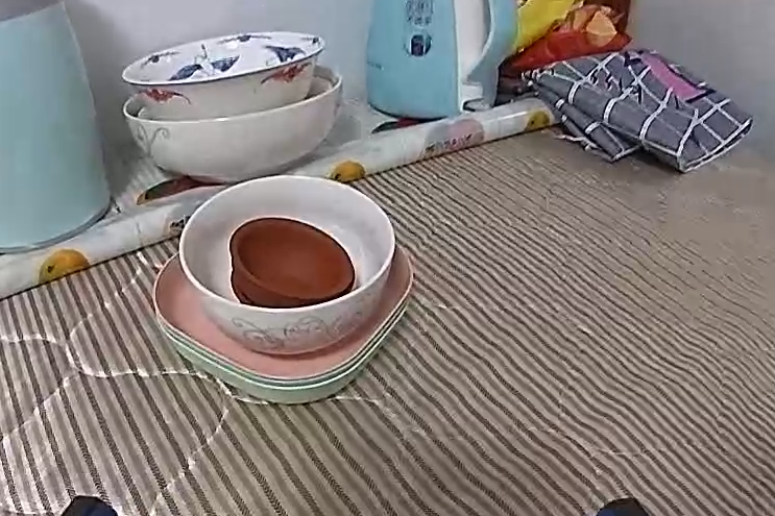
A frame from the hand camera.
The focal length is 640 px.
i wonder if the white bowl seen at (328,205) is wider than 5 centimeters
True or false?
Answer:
true
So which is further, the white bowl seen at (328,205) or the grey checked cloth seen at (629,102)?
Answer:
the grey checked cloth
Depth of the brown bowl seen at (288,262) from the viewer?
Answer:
around 37.4 centimeters
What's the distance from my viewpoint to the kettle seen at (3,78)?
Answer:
around 38.0 centimeters
